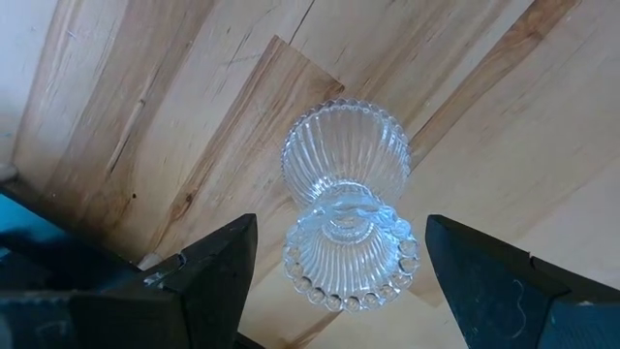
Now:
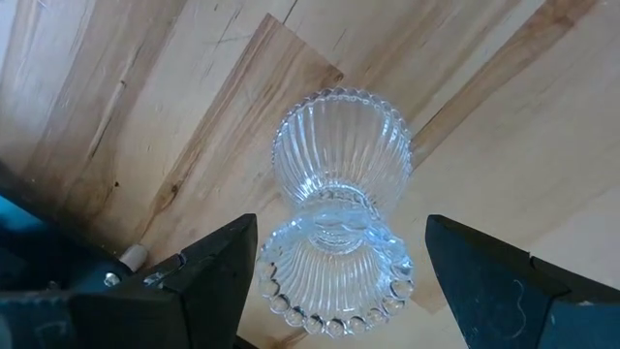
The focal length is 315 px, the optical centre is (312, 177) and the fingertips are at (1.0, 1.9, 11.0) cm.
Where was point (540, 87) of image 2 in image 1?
[519, 92]
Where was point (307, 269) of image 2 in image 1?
[325, 256]
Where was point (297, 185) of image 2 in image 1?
[309, 185]
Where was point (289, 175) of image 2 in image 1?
[300, 177]
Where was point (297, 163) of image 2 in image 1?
[308, 166]
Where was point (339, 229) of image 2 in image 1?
[351, 218]
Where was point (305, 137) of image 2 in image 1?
[314, 143]
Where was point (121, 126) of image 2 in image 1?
[139, 141]
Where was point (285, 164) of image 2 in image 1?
[296, 167]
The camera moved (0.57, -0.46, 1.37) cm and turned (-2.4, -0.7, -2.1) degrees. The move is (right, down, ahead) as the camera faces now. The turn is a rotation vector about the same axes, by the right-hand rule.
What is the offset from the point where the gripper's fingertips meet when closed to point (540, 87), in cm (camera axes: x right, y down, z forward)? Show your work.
In image 1: (519, 92)
Lens distortion: small, but the point shifts too little to triangulate reliably
Depth ≈ 13.6 cm
Right of the camera ≈ 10.0 cm
Down from the camera ≈ -3.9 cm
Offset = (right, down, depth) − fingertips = (10.0, -3.9, 13.6) − (1.0, 1.9, 11.0) = (9.0, -5.8, 2.6) cm
Would the fingertips close on that exact spot? no
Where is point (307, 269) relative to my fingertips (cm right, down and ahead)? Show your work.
In image 1: (325, 256)
Lens distortion: small
Without the rotation = (325, 256) rotated by (2.4, 0.7, 2.1) degrees = (326, 243)
Parallax in y = 243 − 269 = -26 px
Pixels from centre = 243 − 177 = 66 px
Depth = (focal length × move down − pixels from centre × move ahead) / parallax = (315 × (-0.46) − 66 × 1.37) / (-26) = (-144.9 − 90.42) / (-26) = -235.32 / (-26) = 9.1 cm
Right of the camera = (x − centre x) × depth / focal length = (307 − 312) × 9.1 / 315 = -0.1 cm
Down from the camera = (y − centre y) × depth / focal length = (269 − 177) × 9.1 / 315 = 2.7 cm
Offset = (right, down, depth) − fingertips = (-0.1, 2.7, 9.1) − (1.0, 1.9, 11.0) = (-1.1, 0.8, -1.9) cm
Would the fingertips close on that exact spot? yes
